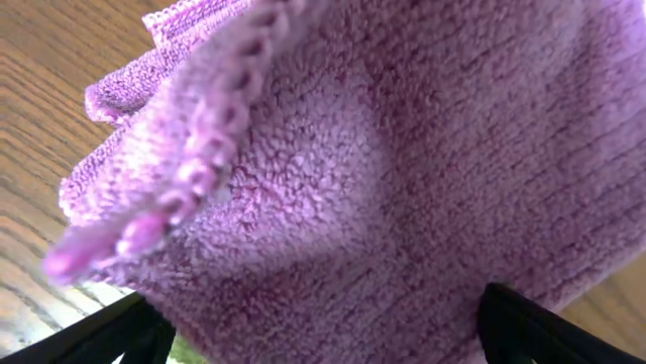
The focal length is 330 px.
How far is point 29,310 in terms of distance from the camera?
0.144 meters

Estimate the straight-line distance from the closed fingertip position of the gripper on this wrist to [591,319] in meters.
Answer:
0.177

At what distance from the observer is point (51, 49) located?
0.504 feet

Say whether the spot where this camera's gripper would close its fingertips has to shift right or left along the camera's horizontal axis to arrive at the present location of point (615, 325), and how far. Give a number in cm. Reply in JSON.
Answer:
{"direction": "right", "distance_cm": 16.4}

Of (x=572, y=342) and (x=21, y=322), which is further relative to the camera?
(x=21, y=322)

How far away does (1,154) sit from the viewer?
0.147 metres

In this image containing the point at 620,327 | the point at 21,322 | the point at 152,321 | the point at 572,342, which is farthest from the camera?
the point at 620,327

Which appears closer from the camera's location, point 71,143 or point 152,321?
point 152,321

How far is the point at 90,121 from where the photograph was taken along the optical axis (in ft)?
0.500

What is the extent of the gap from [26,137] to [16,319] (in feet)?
0.266

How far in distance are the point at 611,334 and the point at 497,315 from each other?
158mm

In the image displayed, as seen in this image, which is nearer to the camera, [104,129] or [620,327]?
[104,129]

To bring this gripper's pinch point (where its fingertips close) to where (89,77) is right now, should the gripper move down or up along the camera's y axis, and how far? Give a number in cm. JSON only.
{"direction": "up", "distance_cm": 8.4}

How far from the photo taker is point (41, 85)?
0.497 ft

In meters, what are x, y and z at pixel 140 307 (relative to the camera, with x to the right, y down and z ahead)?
(-0.044, 0.030, 0.078)

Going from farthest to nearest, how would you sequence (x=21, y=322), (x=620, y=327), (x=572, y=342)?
(x=620, y=327)
(x=21, y=322)
(x=572, y=342)

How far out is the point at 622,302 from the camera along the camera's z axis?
0.184 meters

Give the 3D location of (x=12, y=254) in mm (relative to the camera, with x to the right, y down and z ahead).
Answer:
(-139, 32, 145)

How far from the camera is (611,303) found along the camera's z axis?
18.3 centimetres

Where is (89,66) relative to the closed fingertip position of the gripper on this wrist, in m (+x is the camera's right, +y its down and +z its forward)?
(-0.112, -0.089, 0.060)

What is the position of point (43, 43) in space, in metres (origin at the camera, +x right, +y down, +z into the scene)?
(-0.133, -0.065, 0.153)

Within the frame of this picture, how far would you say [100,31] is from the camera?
157 mm

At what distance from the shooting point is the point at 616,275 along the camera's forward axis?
0.601 ft

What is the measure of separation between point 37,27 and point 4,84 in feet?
0.100

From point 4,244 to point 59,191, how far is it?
3.2 cm

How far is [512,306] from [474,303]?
0.026 metres
